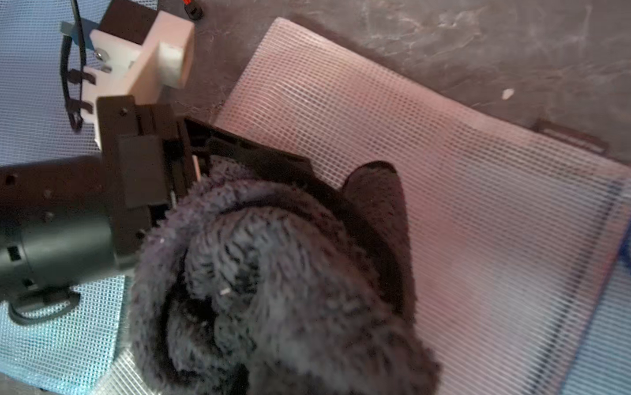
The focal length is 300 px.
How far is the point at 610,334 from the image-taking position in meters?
0.181

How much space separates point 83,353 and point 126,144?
209mm

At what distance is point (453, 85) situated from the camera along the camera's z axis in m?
0.209

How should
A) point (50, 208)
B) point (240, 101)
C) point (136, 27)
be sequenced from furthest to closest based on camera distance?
point (240, 101)
point (136, 27)
point (50, 208)

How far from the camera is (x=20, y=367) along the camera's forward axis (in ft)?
0.764

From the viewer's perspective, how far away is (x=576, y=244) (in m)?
0.188

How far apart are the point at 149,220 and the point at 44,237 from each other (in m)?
0.048

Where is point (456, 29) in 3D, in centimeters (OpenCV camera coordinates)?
(9.8, -11.0, 21.3)

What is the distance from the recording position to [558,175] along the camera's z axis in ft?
0.633

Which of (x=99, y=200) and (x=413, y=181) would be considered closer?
(x=99, y=200)

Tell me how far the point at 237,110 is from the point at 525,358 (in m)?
0.242

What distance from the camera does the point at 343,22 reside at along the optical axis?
0.227 m

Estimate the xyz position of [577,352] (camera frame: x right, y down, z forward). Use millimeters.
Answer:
(145, 80, 182)

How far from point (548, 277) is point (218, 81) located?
260 mm

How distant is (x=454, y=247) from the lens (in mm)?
198

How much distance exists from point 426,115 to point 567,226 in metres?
0.102

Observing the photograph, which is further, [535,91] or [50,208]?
[535,91]

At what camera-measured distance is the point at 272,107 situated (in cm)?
22.8

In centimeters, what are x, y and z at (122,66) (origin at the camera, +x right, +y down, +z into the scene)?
(-10.8, -6.8, 15.4)

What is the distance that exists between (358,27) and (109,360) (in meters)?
0.308

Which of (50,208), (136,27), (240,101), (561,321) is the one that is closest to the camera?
(50,208)

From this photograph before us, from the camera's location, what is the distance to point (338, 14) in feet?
0.747
